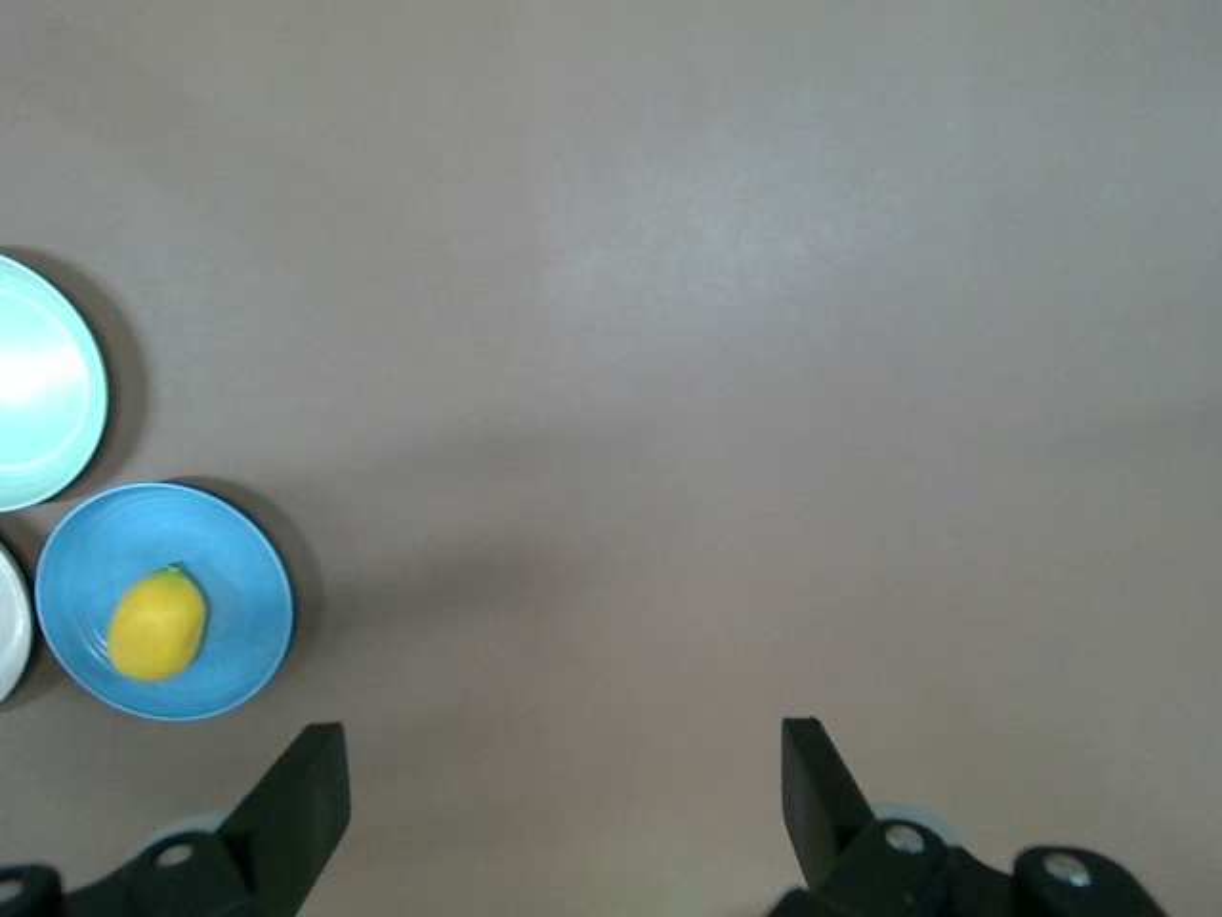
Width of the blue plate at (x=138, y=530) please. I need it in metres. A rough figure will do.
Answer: About 0.20 m across.
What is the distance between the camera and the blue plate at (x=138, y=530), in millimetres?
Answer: I'd say 581 mm.
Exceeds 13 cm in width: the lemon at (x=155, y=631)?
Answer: no
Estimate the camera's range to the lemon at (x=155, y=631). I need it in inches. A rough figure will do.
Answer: Its depth is about 21 in.
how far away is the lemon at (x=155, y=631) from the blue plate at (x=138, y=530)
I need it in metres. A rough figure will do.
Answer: Estimated: 0.09 m.
